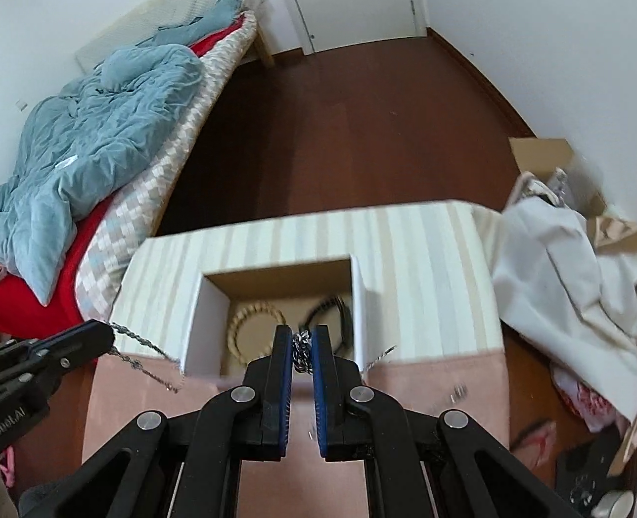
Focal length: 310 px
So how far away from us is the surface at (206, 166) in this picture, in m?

1.381 m

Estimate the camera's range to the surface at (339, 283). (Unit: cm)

34.1 cm

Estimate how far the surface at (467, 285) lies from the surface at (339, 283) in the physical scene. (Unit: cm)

15.2 cm

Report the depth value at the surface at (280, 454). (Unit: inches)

2.5 in

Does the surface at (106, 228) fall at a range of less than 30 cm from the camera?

No

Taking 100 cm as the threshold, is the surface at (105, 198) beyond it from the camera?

No

